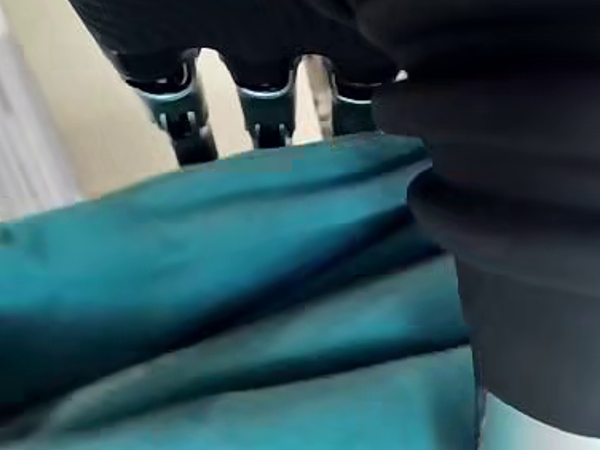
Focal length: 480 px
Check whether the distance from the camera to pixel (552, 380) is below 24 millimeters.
no
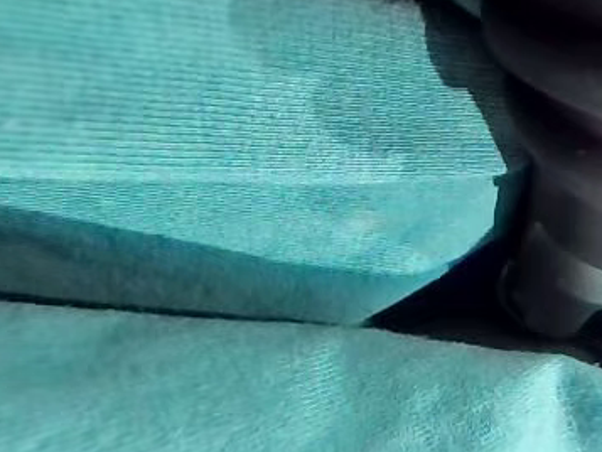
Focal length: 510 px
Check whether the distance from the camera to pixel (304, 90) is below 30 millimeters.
no
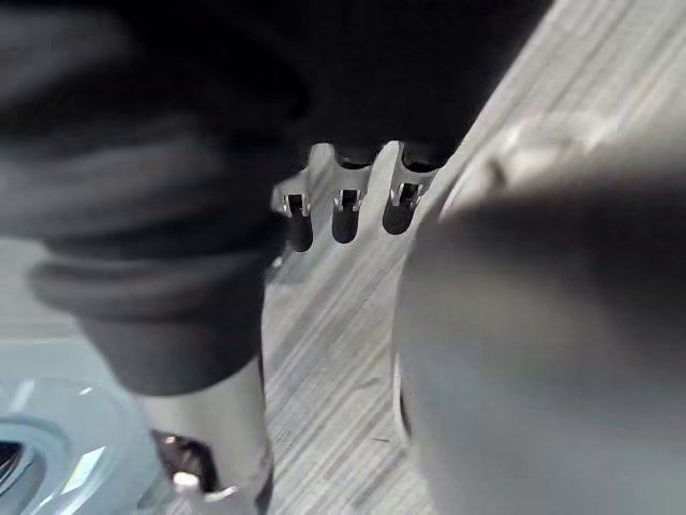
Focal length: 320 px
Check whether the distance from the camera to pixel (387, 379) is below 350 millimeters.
no
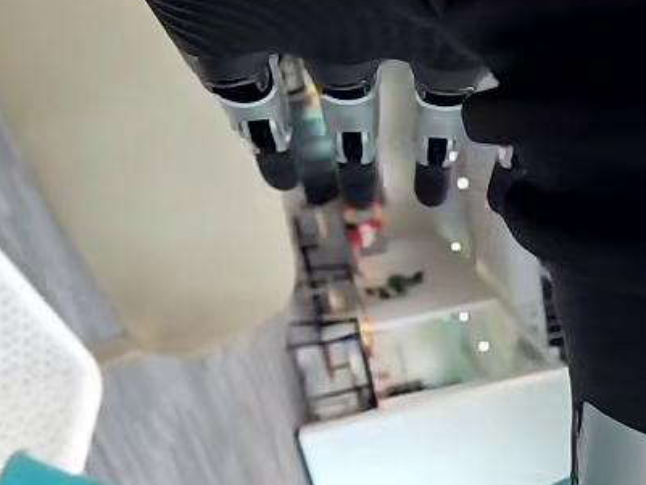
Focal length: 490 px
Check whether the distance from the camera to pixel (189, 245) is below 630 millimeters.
yes
